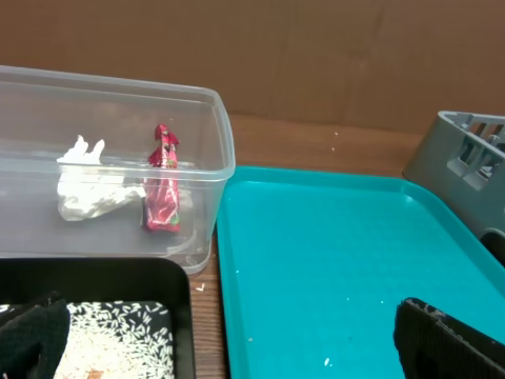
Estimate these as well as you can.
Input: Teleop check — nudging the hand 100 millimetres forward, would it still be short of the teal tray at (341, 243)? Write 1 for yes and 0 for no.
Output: 1
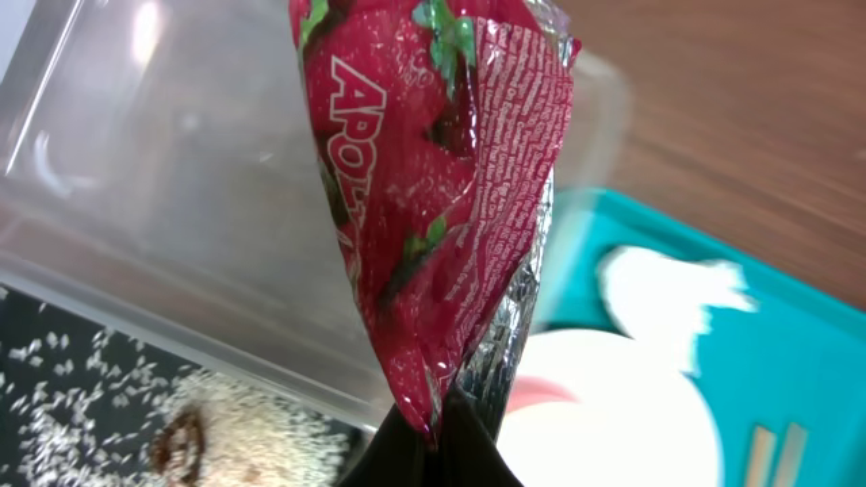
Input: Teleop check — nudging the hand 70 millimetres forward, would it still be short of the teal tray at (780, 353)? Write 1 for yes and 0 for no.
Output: 1
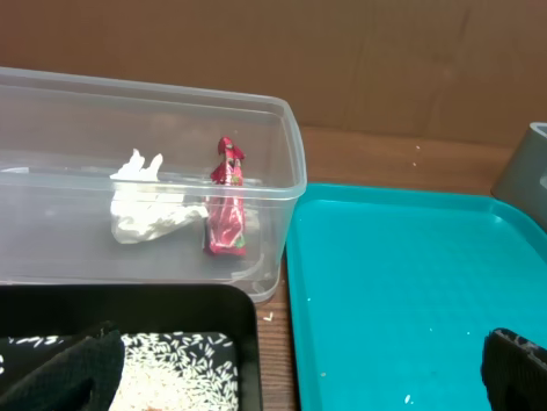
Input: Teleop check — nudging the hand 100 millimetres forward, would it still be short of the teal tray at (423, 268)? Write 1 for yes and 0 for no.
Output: 1
